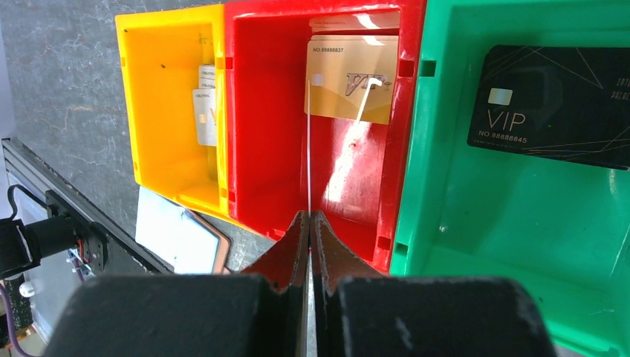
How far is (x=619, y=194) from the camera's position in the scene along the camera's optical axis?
17.3 centimetres

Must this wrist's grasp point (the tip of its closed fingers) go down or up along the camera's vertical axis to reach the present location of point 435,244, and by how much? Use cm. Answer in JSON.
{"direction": "down", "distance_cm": 3.0}

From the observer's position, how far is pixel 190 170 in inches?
12.90

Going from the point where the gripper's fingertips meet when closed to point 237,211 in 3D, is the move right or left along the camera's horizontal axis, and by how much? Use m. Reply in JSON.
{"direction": "left", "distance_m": 0.053}

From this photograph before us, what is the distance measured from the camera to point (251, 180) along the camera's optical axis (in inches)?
9.14

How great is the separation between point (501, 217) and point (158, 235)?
393 mm

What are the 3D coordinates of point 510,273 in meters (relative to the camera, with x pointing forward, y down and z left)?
(0.206, 0.060, -0.128)

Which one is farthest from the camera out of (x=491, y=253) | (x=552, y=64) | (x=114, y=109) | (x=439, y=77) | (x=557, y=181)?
(x=114, y=109)

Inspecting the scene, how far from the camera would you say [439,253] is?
0.225 metres

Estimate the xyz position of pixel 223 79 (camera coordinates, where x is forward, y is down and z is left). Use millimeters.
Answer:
(206, -65, 58)

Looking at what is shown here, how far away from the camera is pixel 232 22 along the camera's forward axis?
191mm

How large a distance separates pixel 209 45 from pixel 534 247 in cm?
30.3

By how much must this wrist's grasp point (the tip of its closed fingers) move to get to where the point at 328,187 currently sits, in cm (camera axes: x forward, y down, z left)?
(12.3, -1.0, -1.3)

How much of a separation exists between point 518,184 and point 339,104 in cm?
12.9

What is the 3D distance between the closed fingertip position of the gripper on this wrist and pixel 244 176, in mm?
92

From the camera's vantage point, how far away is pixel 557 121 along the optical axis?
0.170 m

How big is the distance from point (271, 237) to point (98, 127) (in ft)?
1.192

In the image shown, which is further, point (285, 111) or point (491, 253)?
point (285, 111)

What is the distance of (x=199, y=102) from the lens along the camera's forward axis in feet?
1.008

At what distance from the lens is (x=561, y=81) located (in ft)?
0.542

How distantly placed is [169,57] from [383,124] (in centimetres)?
19.5

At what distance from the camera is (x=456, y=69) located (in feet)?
0.541

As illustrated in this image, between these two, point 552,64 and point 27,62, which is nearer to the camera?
point 552,64

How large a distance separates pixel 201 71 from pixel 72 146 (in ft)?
1.205

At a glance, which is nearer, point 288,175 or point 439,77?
point 439,77

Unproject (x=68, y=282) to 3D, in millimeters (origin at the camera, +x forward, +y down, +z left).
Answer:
(677, 218, 522)

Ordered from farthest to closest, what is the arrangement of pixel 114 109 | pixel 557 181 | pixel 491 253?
pixel 114 109, pixel 491 253, pixel 557 181
